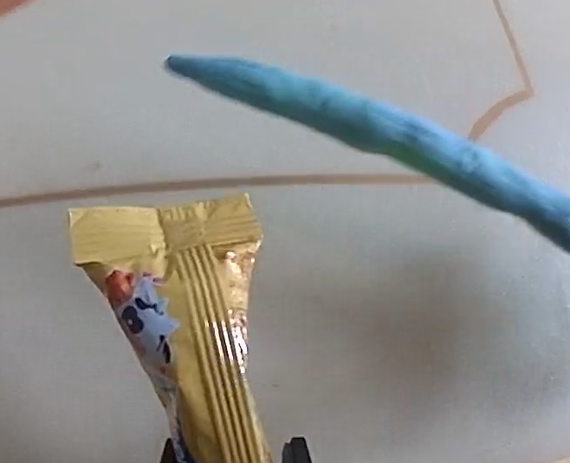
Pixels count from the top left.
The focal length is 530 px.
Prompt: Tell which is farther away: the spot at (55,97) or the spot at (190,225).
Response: The spot at (55,97)

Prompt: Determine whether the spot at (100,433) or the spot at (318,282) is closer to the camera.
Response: The spot at (100,433)

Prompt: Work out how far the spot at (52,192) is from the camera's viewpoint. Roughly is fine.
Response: ~16 centimeters

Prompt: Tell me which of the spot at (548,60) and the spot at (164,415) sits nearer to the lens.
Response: The spot at (164,415)

